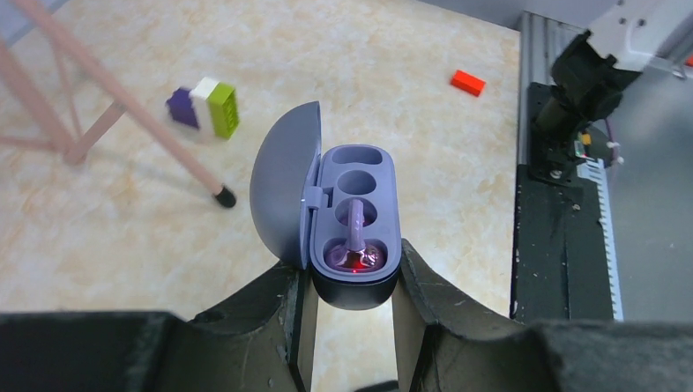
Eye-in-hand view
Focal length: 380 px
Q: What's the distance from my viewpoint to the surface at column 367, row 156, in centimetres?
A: 14.1 centimetres.
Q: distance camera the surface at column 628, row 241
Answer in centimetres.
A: 48.1 centimetres.
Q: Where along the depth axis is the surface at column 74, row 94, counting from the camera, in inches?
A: 19.3 inches.
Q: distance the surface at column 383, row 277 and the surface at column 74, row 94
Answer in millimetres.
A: 550 millimetres.
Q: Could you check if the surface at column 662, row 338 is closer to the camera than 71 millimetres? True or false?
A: True.
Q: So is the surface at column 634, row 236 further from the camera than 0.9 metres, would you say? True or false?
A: False.
